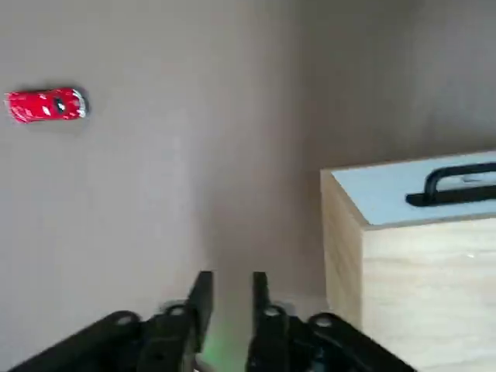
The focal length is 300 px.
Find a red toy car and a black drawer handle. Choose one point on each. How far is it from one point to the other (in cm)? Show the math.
Red toy car: at (63, 104), depth ≈ 44.1 cm
Black drawer handle: at (431, 198), depth ≈ 31.6 cm
Difference in the image plane ≈ 48.7 cm
Depth difference = 44.1 - 31.6 = 12.5 cm
Distance = √(difference in the image plane² + depth difference²) = √(48.7² + 12.5²) = 50.3 cm
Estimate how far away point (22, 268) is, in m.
0.57
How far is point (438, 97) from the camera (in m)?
0.43
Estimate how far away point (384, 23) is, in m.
0.40
